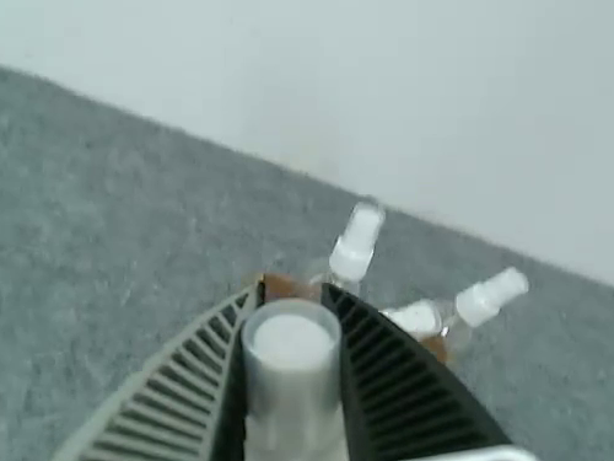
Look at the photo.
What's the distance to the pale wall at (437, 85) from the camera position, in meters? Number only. 0.469
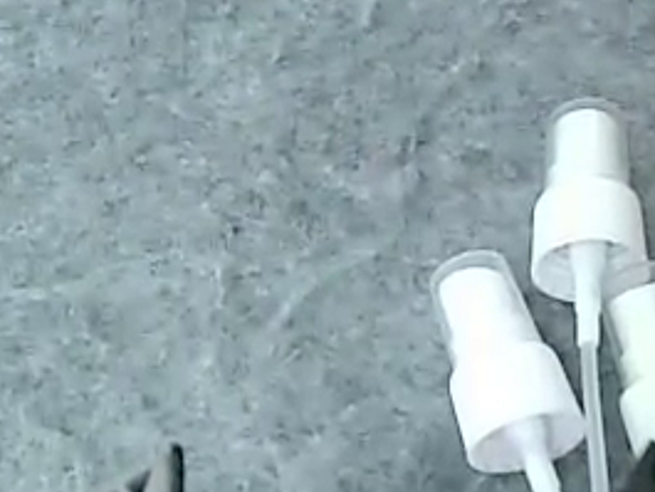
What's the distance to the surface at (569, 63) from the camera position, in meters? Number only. 0.279
